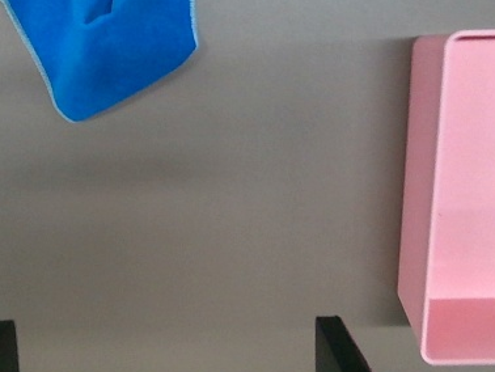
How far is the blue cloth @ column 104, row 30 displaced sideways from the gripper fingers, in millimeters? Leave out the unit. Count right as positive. -74
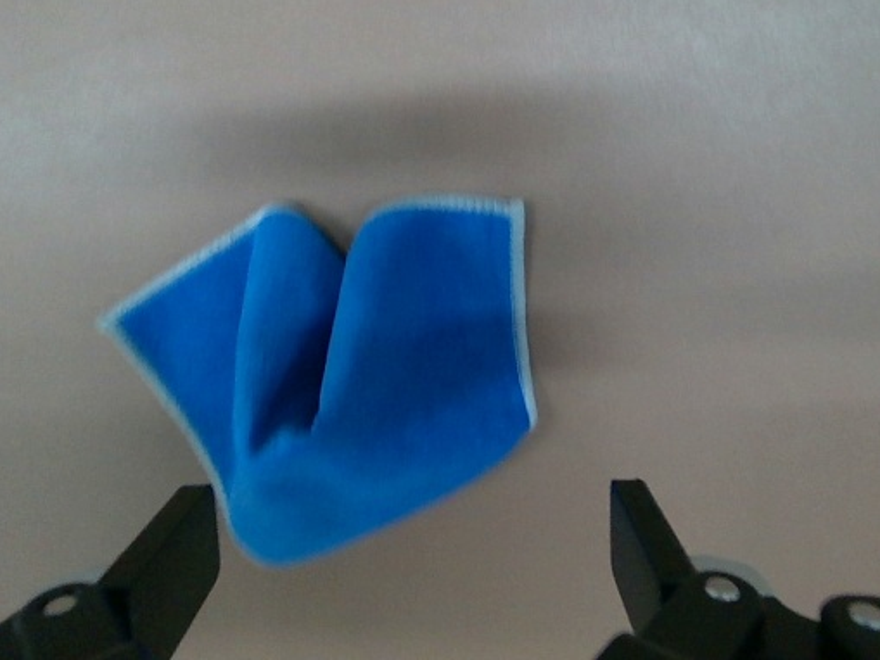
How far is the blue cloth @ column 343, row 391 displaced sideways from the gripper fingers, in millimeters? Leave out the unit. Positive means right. -32
